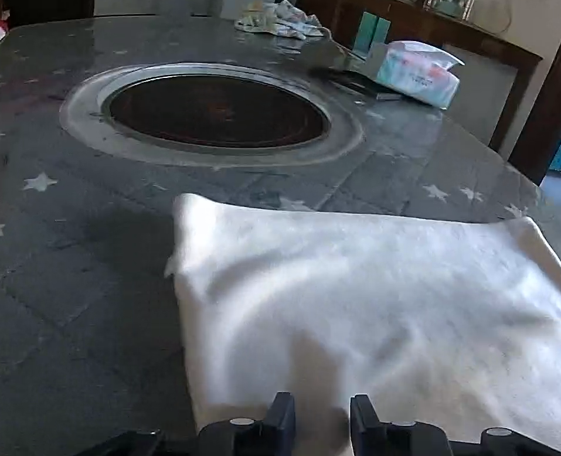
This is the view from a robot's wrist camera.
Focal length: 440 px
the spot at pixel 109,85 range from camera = 456 millimetres
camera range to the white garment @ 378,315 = 214 millimetres
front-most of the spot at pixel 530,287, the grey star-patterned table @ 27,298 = The grey star-patterned table @ 27,298
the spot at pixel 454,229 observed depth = 303 millimetres
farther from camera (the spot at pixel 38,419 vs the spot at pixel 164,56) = The spot at pixel 164,56
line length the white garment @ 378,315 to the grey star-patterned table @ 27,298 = 180 millimetres
